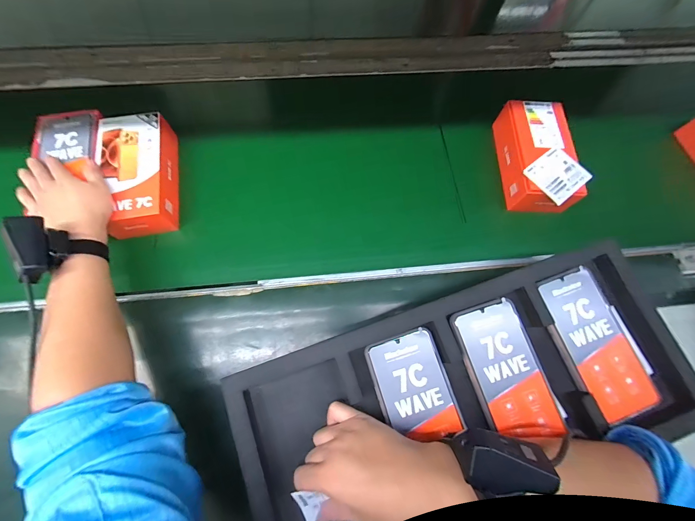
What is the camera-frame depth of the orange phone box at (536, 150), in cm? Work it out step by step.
Edges: (541, 101), (541, 212)
Real size parallel to the image plane ≈ 18.6 cm
Apparent size = 212 − 101 = 111 px
Focal length ≈ 300 px
Depth = focal length × real size ÷ apparent size = 300 × 18.6 ÷ 111 = 50.3 cm
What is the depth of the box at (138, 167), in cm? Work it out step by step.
Edges: (134, 114), (147, 236)
Real size parallel to the image plane ≈ 19.0 cm
Apparent size = √((147 − 134)² + (236 − 114)²) = 123 px
Depth = focal length × real size ÷ apparent size = 300 × 19.0 ÷ 123 = 46.3 cm
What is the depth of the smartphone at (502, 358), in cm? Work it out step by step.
Edges: (476, 307), (535, 437)
Real size parallel to the image plane ≈ 15.8 cm
Apparent size = √((535 − 476)² + (437 − 307)²) = 143 px
Depth = focal length × real size ÷ apparent size = 300 × 15.8 ÷ 143 = 33.1 cm
